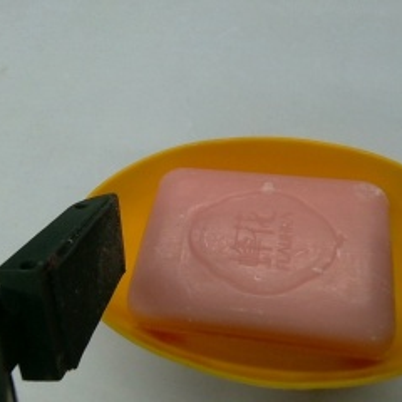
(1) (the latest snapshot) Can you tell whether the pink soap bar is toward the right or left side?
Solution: right
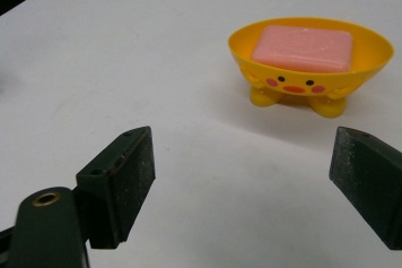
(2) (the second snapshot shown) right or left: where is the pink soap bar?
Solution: right
